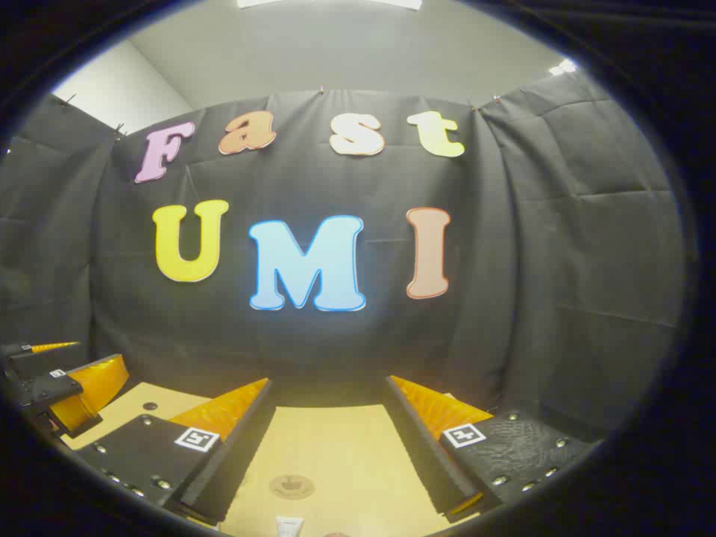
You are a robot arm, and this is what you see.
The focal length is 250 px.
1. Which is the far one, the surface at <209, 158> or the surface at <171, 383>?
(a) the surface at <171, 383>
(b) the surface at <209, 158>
(b) the surface at <209, 158>
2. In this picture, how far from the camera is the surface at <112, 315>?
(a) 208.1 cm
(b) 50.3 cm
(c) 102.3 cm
(b) 50.3 cm
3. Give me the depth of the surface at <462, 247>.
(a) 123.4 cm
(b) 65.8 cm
(b) 65.8 cm
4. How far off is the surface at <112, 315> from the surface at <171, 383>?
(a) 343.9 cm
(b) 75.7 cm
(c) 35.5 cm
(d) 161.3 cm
(c) 35.5 cm
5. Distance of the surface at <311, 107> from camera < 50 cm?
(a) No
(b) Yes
(a) No
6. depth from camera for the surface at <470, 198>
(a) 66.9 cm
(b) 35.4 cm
(a) 66.9 cm
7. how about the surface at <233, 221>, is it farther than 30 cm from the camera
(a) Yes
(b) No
(a) Yes
